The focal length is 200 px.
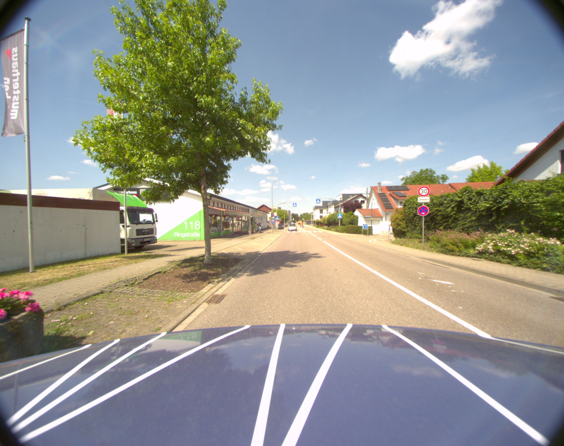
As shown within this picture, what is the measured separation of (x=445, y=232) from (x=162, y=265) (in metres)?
14.6

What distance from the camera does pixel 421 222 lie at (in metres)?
13.8

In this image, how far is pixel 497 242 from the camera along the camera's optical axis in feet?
24.0

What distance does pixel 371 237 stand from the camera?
83.3 ft

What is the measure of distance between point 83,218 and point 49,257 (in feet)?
5.75

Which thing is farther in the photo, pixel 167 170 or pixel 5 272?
pixel 5 272

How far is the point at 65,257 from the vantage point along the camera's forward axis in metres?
7.21

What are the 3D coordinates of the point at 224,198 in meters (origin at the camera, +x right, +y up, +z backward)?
(-6.38, 2.89, -21.38)

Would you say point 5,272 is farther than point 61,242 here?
No

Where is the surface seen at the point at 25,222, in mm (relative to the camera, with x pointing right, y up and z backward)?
(-7037, 81, -5410)

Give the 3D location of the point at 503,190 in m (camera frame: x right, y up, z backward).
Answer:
(9.08, 1.42, -8.17)

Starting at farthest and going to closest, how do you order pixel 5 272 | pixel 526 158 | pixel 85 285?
pixel 526 158 → pixel 5 272 → pixel 85 285

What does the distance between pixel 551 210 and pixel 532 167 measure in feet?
28.6

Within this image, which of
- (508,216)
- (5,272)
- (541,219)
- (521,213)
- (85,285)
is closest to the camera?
(85,285)

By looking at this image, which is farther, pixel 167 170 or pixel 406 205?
pixel 406 205

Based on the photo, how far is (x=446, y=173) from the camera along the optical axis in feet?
195

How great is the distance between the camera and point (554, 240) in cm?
644

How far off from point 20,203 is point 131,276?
13.7 ft

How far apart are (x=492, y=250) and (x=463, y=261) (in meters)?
1.14

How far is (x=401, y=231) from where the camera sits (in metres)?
16.0

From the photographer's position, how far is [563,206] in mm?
5987

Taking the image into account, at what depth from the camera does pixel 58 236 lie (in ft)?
23.0

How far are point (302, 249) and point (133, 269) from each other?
28.1 feet
